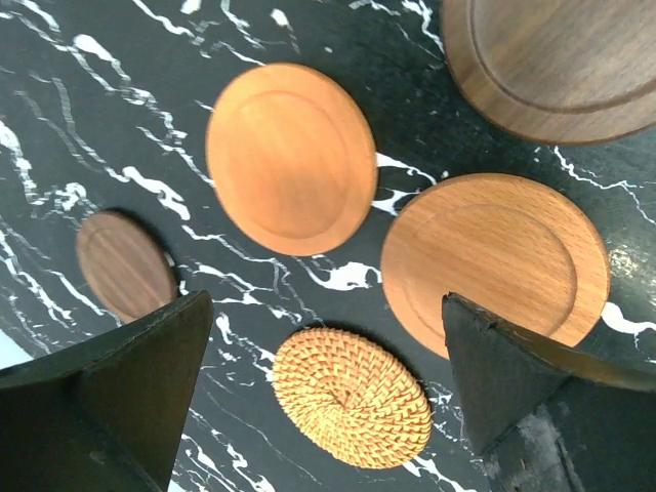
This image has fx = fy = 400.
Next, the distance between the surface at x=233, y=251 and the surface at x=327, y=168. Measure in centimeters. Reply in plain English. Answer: 8.3 centimeters
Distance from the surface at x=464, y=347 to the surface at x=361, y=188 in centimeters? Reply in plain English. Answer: approx 8.5 centimeters
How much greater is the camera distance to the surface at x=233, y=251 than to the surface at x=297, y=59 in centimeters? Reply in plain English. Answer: Approximately 6.0 centimeters.
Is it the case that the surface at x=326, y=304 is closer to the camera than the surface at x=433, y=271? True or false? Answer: false
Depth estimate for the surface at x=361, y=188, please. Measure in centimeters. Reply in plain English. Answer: That's 17.9 centimeters.
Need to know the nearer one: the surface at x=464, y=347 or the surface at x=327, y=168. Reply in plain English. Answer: The surface at x=464, y=347, it seems.
